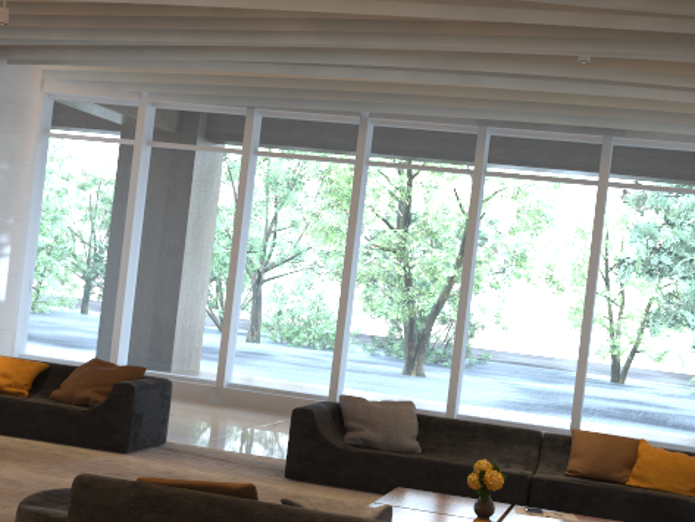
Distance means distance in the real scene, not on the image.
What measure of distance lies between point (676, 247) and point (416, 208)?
2.93 metres

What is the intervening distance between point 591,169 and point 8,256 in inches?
258

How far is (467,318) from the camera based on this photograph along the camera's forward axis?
1482 cm

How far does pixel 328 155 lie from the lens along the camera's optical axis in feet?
50.3

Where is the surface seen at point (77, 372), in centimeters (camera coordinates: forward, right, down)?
(1123, -234, 97)

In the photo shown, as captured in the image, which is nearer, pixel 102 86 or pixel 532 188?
pixel 532 188

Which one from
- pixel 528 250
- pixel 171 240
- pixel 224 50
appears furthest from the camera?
pixel 171 240

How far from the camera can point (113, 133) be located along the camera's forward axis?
52.5ft

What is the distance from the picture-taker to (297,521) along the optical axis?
564 cm

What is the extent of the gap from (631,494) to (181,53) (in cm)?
585

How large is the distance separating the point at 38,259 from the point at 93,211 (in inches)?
37.0

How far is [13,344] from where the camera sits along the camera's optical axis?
16.0 meters

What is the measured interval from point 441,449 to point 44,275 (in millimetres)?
7412

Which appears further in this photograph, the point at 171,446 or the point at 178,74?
the point at 178,74

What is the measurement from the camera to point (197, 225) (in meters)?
15.7

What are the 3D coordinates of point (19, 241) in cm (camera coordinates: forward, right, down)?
(1461, -369, -21)

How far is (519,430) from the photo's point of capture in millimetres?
10456

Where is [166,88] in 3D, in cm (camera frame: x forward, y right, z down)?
(1542, -214, -203)

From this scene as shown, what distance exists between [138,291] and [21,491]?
298 inches

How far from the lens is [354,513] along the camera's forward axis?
587 cm

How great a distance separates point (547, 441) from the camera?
10.4 metres

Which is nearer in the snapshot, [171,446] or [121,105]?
[171,446]

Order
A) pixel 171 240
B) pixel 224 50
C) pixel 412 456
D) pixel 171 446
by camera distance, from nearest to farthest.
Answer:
1. pixel 412 456
2. pixel 171 446
3. pixel 224 50
4. pixel 171 240
